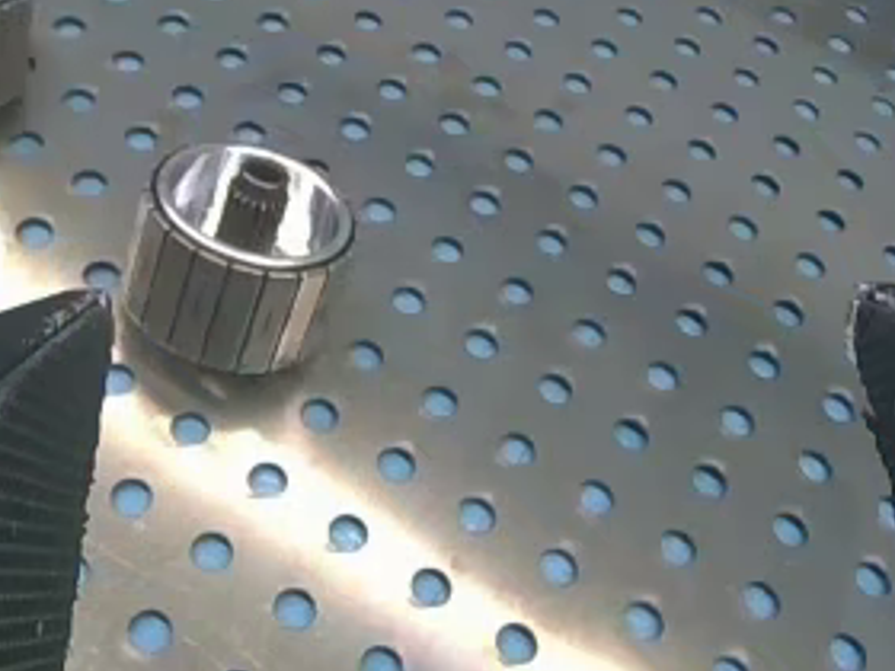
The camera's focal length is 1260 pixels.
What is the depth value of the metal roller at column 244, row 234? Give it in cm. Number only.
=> 22.0
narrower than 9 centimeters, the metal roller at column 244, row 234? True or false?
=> True
